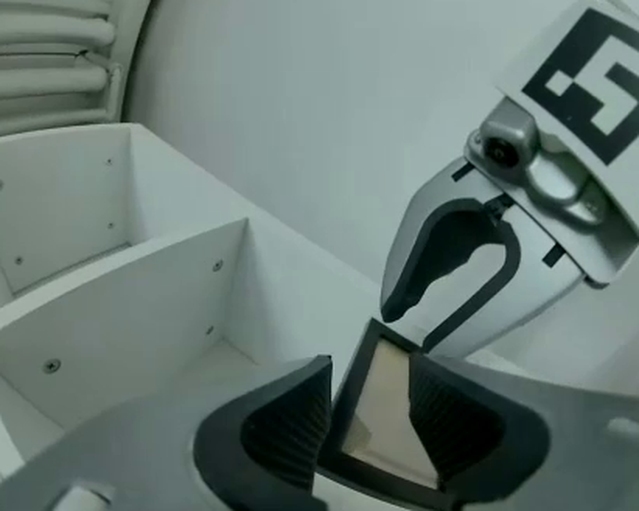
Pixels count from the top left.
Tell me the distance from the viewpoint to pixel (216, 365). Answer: 35.6 centimetres
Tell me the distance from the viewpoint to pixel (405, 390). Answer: 18.0 centimetres
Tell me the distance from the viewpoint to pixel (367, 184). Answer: 51.5 centimetres
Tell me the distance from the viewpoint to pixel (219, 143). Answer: 67.1 centimetres
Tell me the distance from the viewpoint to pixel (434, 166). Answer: 43.0 centimetres
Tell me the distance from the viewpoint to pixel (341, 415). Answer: 14.5 centimetres
